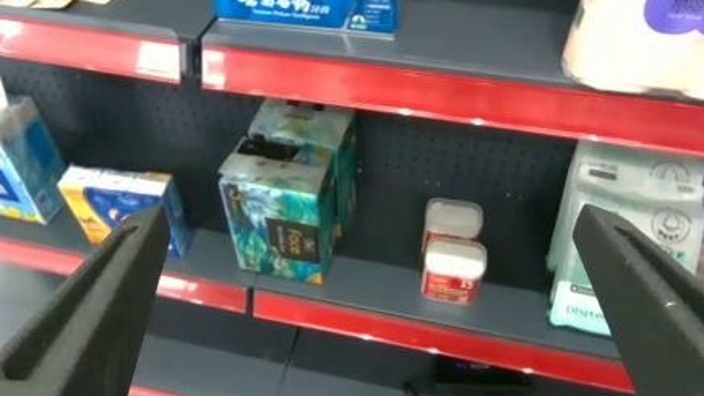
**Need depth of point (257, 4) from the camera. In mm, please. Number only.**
524

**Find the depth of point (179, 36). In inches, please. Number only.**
20.1

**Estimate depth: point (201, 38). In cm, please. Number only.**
51.5

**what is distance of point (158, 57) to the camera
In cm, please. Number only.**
51.9

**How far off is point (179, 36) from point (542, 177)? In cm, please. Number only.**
61.6

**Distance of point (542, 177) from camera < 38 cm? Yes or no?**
No

